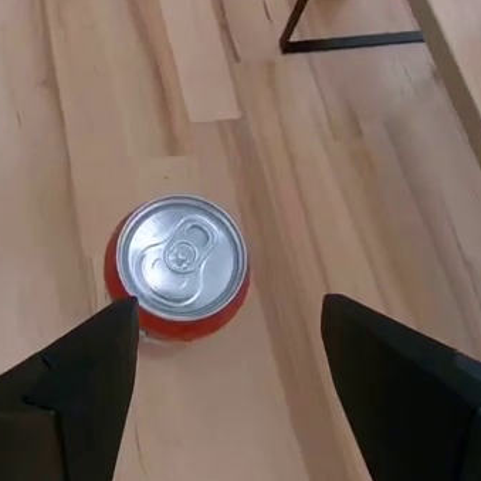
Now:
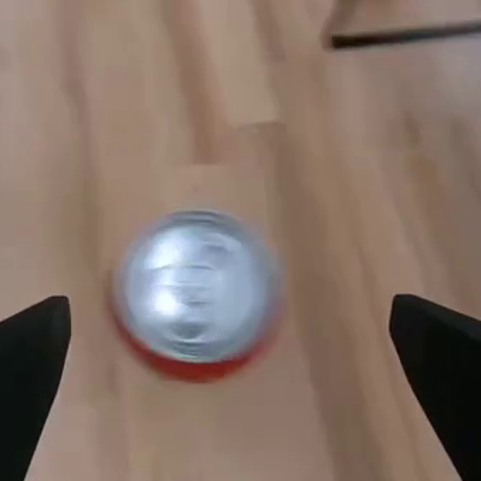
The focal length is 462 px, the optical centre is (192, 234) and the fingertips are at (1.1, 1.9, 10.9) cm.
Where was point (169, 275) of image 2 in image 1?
[159, 252]
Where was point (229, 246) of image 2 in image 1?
[208, 225]
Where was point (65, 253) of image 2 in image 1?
[46, 238]
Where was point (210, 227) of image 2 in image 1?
[192, 210]
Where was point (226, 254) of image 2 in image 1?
[207, 232]
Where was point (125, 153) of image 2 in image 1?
[100, 146]
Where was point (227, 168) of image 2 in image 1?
[194, 159]
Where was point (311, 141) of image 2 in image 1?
[268, 135]
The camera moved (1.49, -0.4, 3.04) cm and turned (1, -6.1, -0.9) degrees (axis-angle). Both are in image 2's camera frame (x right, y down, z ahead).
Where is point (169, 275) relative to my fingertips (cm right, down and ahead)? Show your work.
In image 1: (159, 252)
Lens distortion: small
With the camera's turn undone = (159, 252) rotated by (-1, 6.1, 0.9) degrees = (208, 260)
Disparity in x = 208 − 169 = 39 px
Pixels from centre = 208 − 192 = 16 px
Depth = (focal length × move right − pixels from centre × move ahead) / disparity = (462 × 1.49 − 16 × 3.04) / 39 = (688.38 − 48.64) / 39 = 639.74 / 39 = 16.4 cm
Right of the camera = (x − centre x) × depth / focal length = (169 − 192) × 16.4 / 462 = -0.8 cm
Down from the camera = (y − centre y) × depth / focal length = (275 − 234) × 16.4 / 462 = 1.5 cm
Offset = (right, down, depth) − fingertips = (-0.8, 1.5, 16.4) − (1.1, 1.9, 10.9) = (-1.9, -0.4, 5.5) cm
Would the fingertips close on that exact spot? no
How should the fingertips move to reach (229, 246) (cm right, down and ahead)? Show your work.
In image 1: (208, 225)
Lens distortion: small
With the camera's turn undone = (208, 225) rotated by (-1, 6.1, 0.9) degrees = (258, 234)
Disparity in x = 258 − 229 = 29 px
Pixels from centre = 258 − 192 = 66 px
Depth = (focal length × move right − pixels from centre × move ahead) / disparity = (462 × 1.49 − 66 × 3.04) / 29 = (688.38 − 200.64) / 29 = 487.74 / 29 = 16.8 cm
Right of the camera = (x − centre x) × depth / focal length = (229 − 192) × 16.8 / 462 = 1.3 cm
Down from the camera = (y − centre y) × depth / focal length = (246 − 234) × 16.8 / 462 = 0.4 cm
Offset = (right, down, depth) − fingertips = (1.3, 0.4, 16.8) − (1.1, 1.9, 10.9) = (0.2, -1.5, 5.9) cm
Would the fingertips close on that exact spot? no
